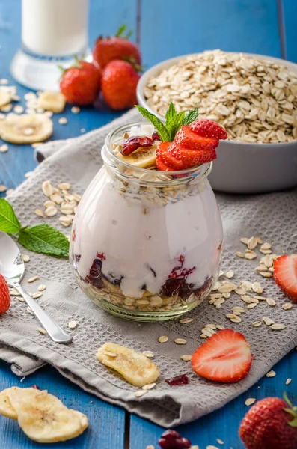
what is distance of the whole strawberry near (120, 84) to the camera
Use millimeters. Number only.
820

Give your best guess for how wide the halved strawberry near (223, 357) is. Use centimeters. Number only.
2.7

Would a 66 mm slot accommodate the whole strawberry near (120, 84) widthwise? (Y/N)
Y

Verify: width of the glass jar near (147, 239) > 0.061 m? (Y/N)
Y

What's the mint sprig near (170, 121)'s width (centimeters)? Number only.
2.7

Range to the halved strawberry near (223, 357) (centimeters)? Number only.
59.2

